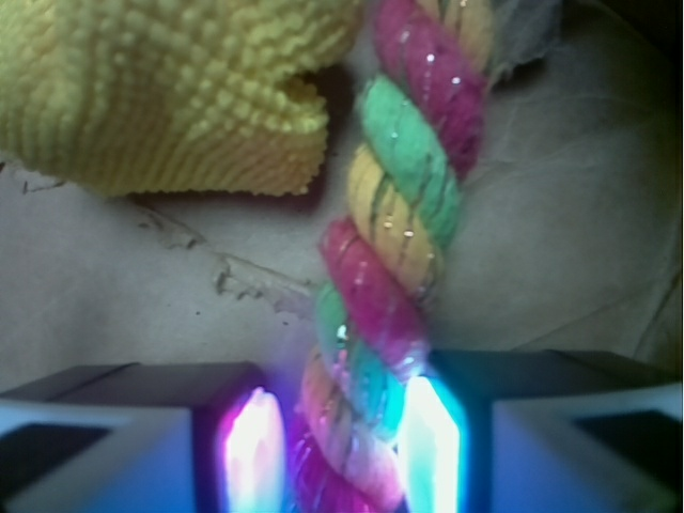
the spot at [667, 314] camera depth ... 57 mm
distance from camera to the spot at [523, 285] ... 59 mm
depth of the spot at [370, 421] ... 61 mm
the spot at [293, 277] ↔ the spot at [298, 390] distance ... 21 mm
